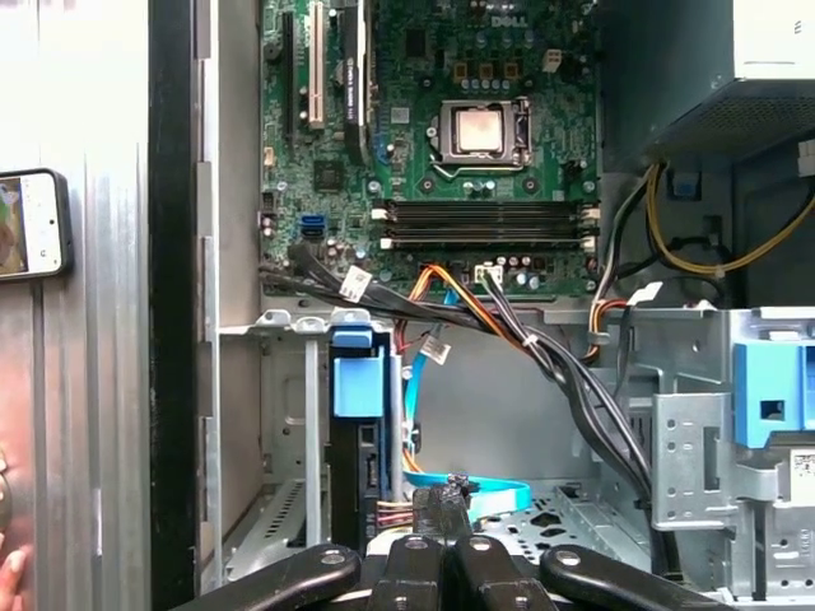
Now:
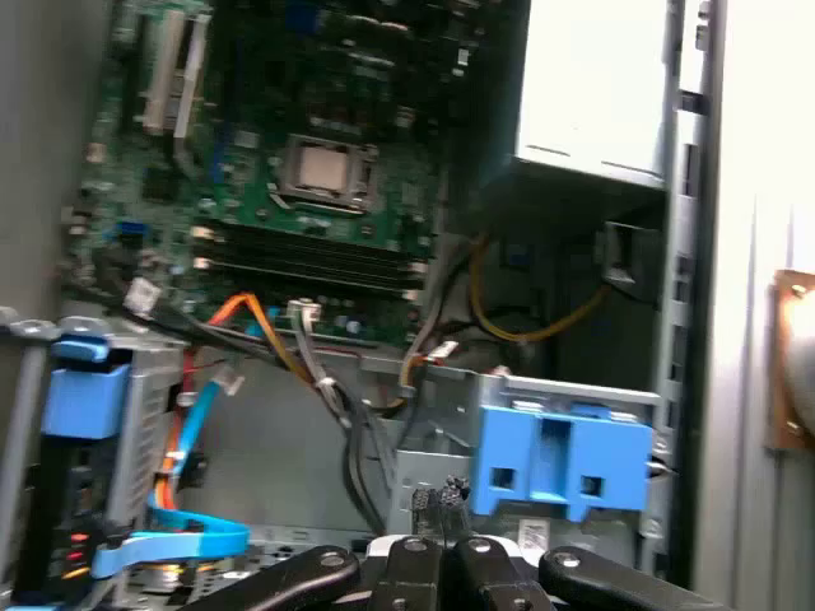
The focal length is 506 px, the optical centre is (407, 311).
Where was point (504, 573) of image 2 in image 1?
on the gripper
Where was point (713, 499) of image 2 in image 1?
out of view
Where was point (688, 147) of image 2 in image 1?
out of view
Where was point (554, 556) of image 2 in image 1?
on the gripper
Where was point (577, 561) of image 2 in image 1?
on the gripper
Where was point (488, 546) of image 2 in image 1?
on the gripper
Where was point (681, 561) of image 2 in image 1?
out of view
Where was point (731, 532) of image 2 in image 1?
out of view
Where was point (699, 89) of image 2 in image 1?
out of view
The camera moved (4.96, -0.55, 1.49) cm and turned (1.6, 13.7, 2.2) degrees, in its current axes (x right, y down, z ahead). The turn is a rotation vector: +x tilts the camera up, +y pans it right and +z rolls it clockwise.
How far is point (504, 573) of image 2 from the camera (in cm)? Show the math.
Match in image 1: it moves with the camera, so can't triangulate
Depth by eye: about 9.6 cm
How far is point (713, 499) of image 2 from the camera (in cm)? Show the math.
Match in image 1: out of view, so can't triangulate
Depth by eye: about 23.6 cm
